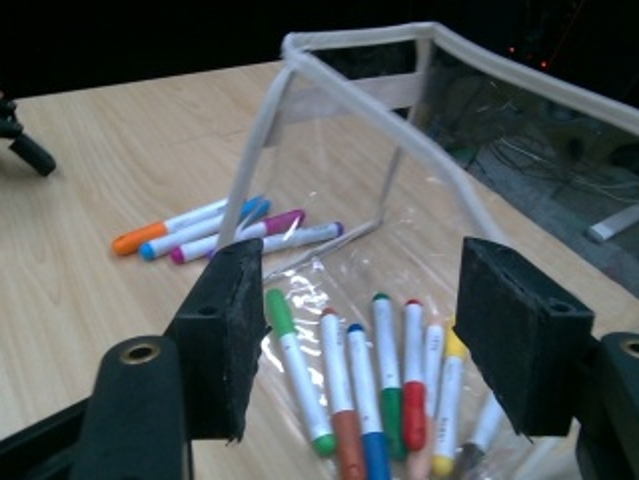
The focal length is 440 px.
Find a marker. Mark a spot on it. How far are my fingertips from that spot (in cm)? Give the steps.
Where the fingertips would meet: pixel (358, 265), depth ≈ 11.2 cm
Marker: pixel (320, 435), depth ≈ 28.8 cm
Ahead = object depth - fingertip depth = 28.8 - 11.2 = 17.6 cm
Right of the fingertips ≈ -1.1 cm
Down from the fingertips ≈ 12.3 cm
Straight-line distance = sqrt(ahead^2 + right^2 + down^2) = sqrt(17.6^2 + (-1.1)^2 + 12.3^2) = 21.5 cm
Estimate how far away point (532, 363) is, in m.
0.07
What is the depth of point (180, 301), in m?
0.36
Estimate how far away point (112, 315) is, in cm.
33.6
